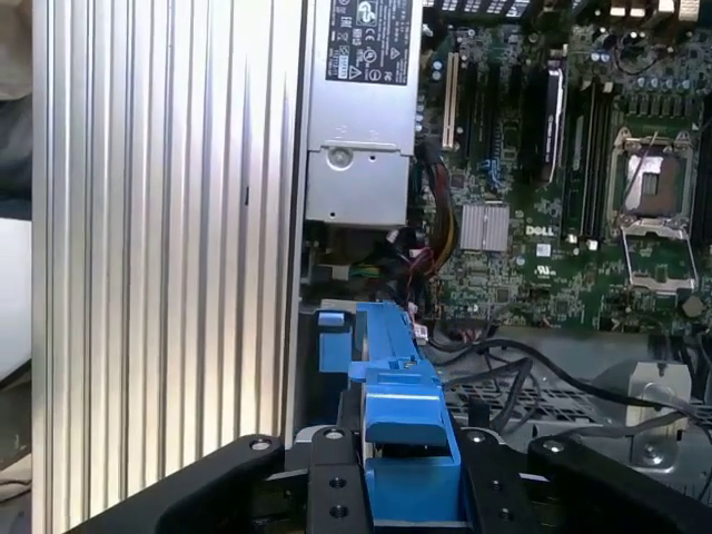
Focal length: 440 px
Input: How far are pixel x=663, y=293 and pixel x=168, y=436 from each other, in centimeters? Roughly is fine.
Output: around 52 cm
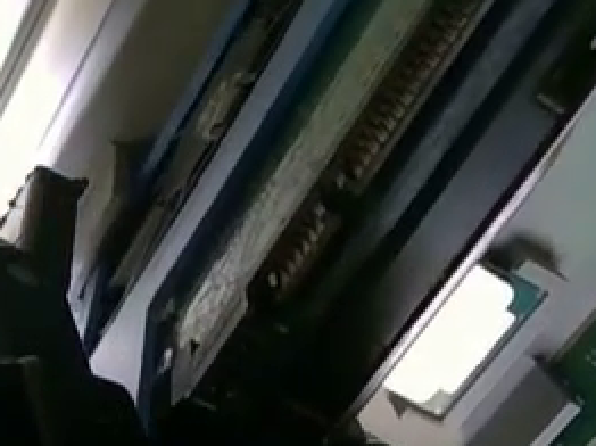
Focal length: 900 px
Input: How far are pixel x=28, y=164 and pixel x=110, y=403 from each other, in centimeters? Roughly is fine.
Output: around 16 cm
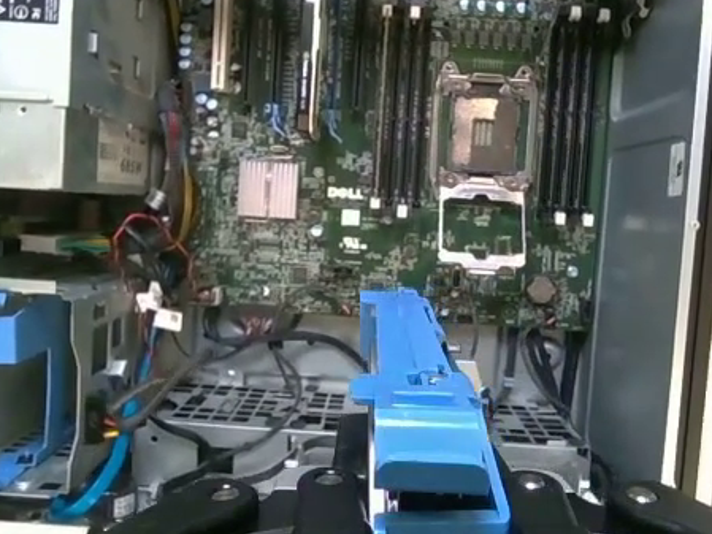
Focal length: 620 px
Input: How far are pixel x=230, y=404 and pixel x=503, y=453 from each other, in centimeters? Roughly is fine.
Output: around 19 cm
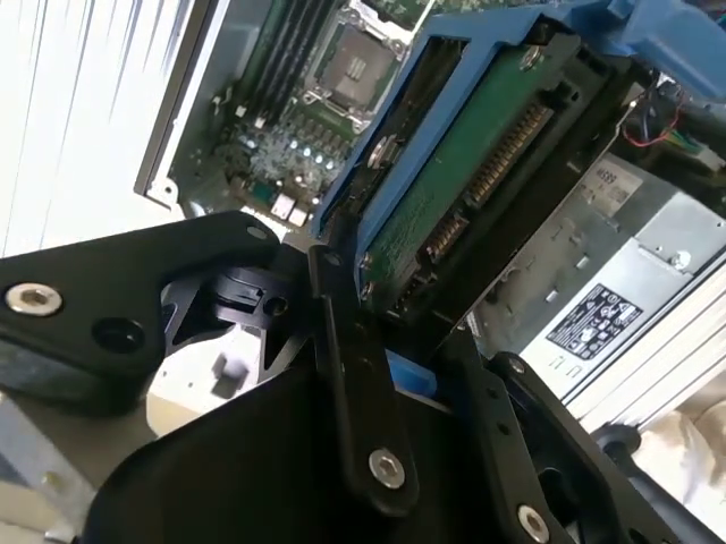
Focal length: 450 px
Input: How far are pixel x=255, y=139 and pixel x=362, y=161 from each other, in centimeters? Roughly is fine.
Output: around 32 cm
